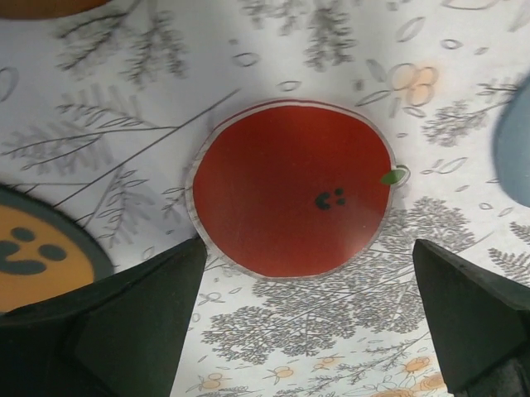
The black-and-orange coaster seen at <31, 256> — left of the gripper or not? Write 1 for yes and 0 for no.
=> 1
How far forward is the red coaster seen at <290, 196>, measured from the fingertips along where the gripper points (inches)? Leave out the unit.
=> 0.3
